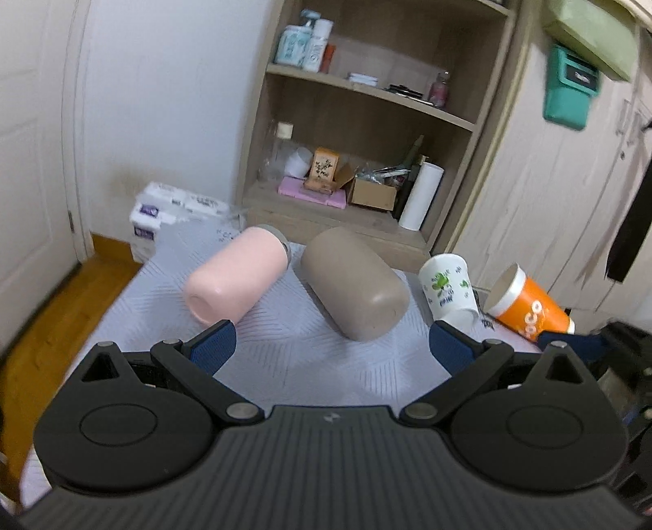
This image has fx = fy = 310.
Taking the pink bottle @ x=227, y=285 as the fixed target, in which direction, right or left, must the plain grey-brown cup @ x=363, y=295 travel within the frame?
left
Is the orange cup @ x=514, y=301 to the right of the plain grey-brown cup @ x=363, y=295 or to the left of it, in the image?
right
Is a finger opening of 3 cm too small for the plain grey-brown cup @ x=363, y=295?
yes
